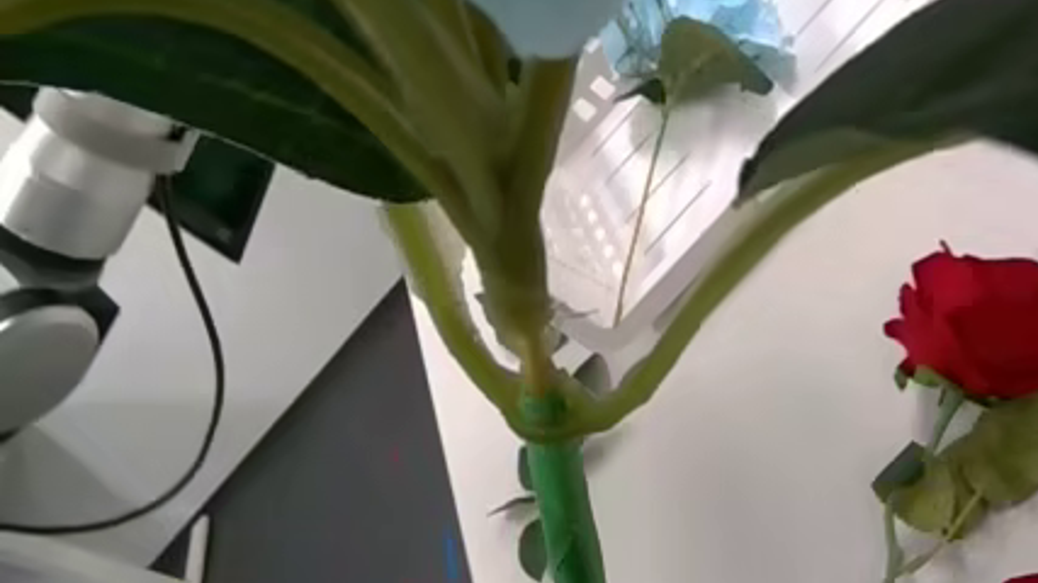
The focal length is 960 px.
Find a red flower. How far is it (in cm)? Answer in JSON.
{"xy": [978, 326], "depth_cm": 40.8}
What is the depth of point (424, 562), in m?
1.98
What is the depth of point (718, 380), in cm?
58.9
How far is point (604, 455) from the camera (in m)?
0.63
